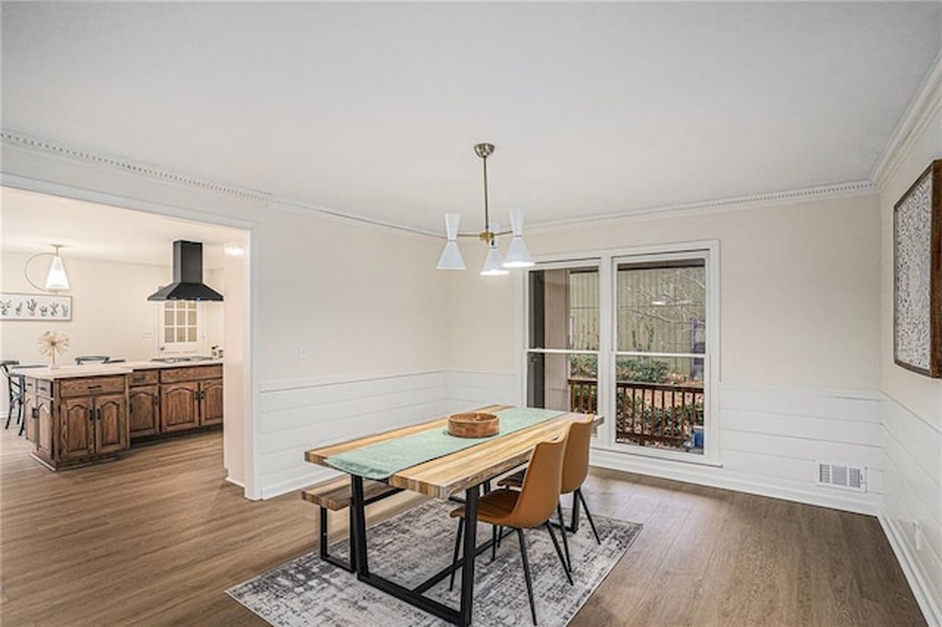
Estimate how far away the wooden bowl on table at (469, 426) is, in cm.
296.6
